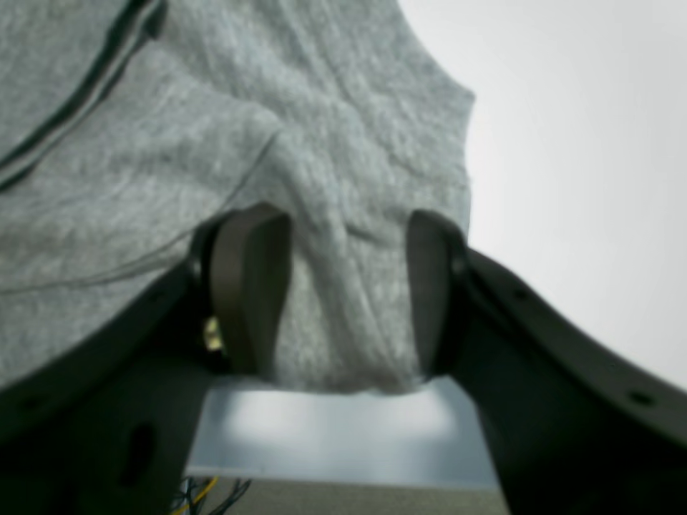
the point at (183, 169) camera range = 12.1 cm
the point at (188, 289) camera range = 8.3 cm
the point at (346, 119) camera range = 11.8 cm
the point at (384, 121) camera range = 11.9 cm
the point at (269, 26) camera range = 12.5 cm
